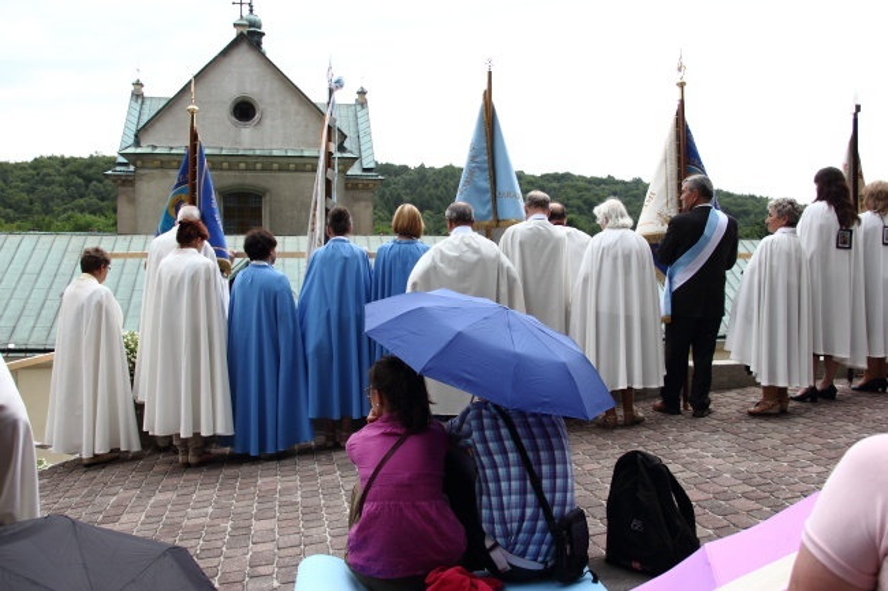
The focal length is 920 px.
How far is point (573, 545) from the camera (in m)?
4.086
